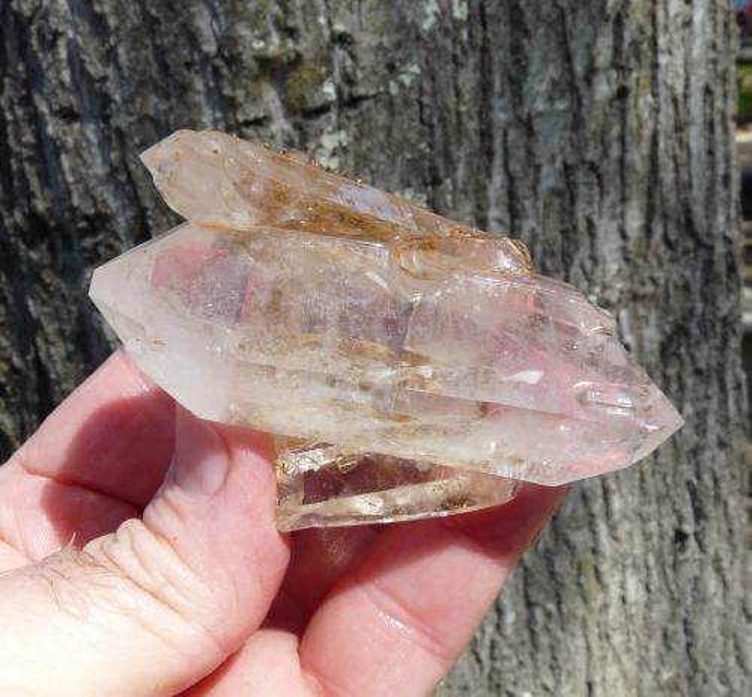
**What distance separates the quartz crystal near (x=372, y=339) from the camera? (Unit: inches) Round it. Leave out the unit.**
11

